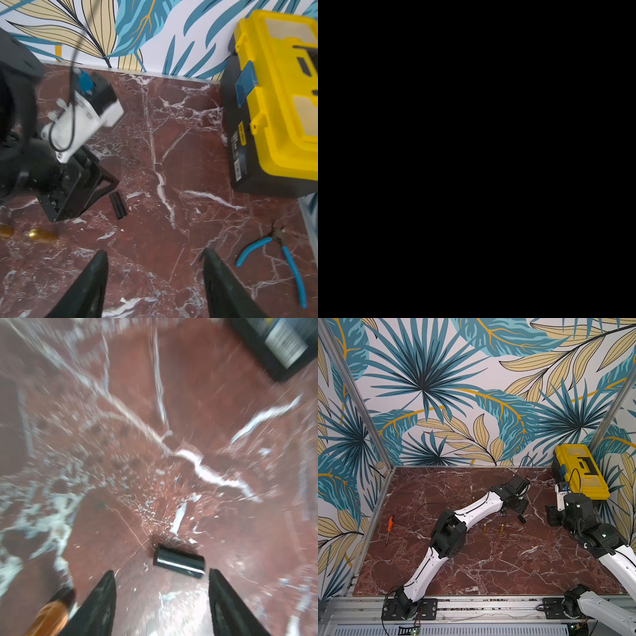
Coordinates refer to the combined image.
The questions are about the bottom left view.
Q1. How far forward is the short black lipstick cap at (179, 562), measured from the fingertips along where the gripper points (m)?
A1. 0.057

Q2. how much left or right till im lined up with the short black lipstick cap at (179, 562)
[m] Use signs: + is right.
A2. +0.017

